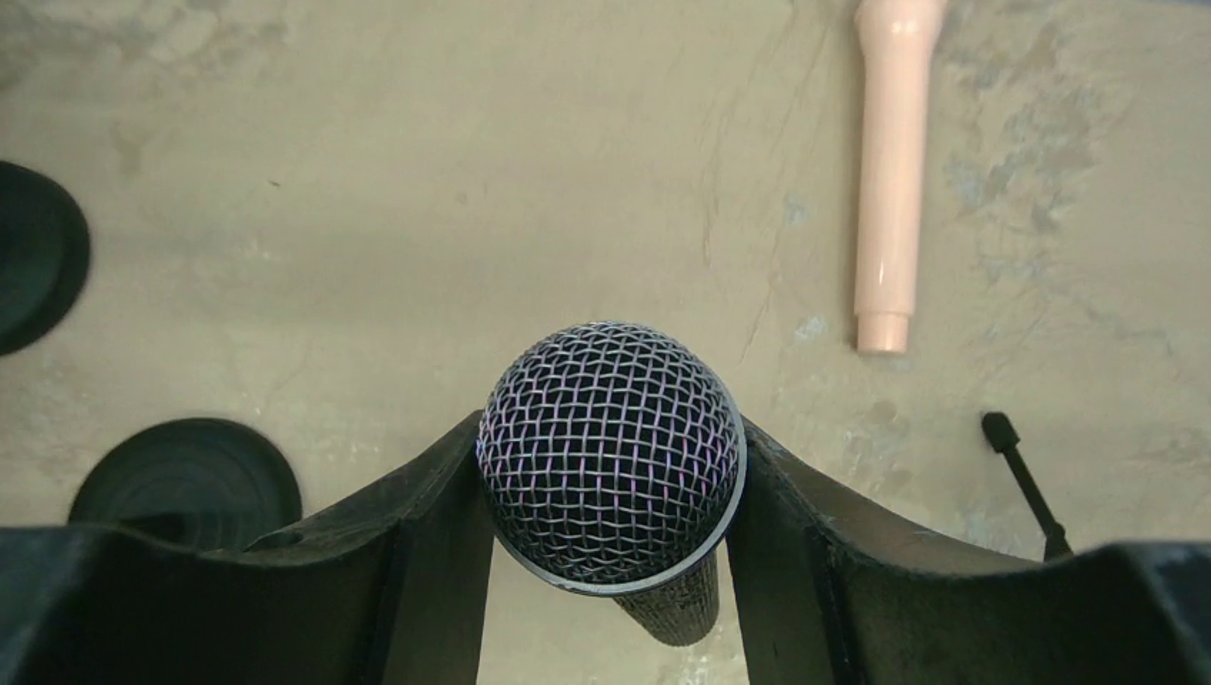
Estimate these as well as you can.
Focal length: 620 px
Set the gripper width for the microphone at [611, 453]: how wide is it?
Around 4.9 centimetres, I'd say.

